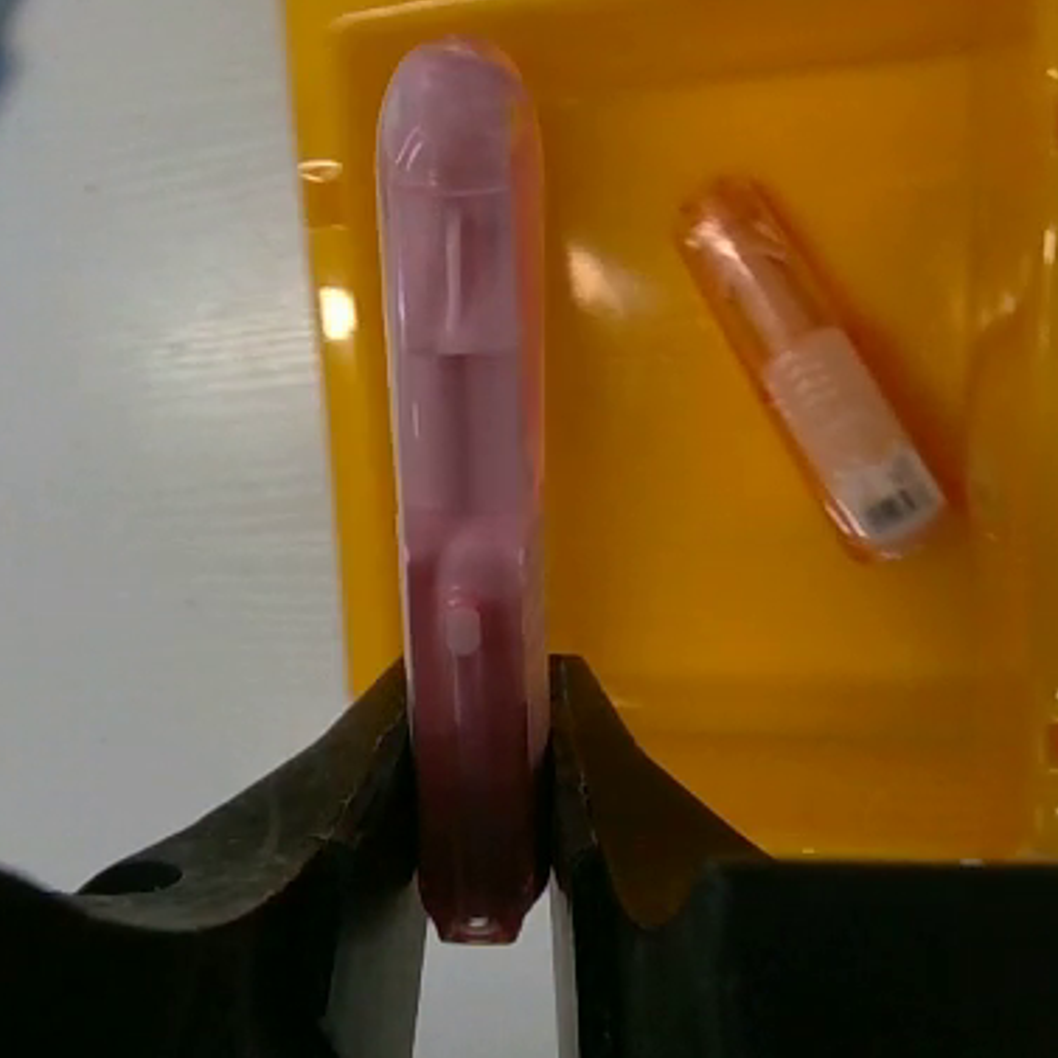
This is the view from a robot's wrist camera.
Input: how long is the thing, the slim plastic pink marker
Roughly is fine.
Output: That's around 8 cm.
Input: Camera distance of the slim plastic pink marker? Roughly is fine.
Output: Looks like 8 cm.
